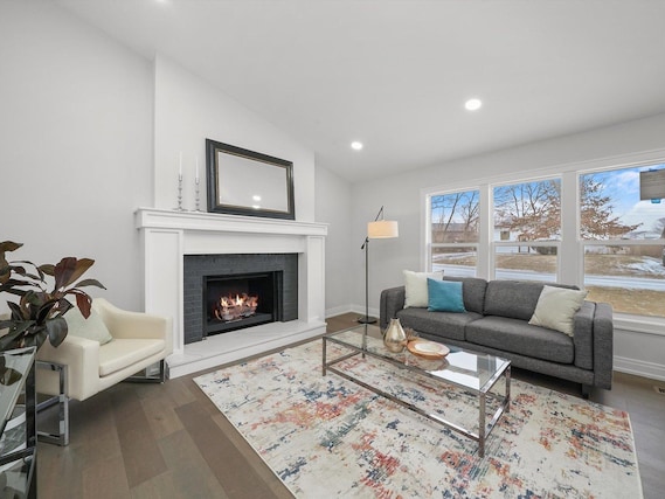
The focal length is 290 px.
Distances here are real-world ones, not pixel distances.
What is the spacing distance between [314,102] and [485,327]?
2888mm

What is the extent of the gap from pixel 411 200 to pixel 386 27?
252 cm

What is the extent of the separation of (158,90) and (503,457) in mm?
3981

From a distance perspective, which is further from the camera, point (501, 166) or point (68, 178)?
point (501, 166)

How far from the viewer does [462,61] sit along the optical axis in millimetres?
2252

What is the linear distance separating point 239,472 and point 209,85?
3490 mm

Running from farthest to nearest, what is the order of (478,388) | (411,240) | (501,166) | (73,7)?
(411,240)
(501,166)
(73,7)
(478,388)

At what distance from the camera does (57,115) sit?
250 centimetres

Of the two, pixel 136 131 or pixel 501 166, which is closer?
pixel 136 131

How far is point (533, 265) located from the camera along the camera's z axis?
327 cm

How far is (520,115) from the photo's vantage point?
107 inches

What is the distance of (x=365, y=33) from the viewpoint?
7.28 ft

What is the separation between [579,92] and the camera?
2335mm

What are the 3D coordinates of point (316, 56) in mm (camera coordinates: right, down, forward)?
(-141, -1703, 2532)

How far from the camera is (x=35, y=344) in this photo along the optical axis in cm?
167

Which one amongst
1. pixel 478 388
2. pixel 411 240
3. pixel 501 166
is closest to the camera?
pixel 478 388

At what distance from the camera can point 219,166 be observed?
3.18 meters

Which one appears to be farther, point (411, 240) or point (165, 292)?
point (411, 240)

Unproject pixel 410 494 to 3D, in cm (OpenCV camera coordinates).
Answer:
(37, 115, 132)

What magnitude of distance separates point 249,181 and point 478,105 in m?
2.55

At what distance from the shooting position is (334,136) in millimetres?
3671

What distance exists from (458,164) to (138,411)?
4223 mm

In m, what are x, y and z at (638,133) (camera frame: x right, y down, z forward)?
(2.85, -1.07, 2.56)
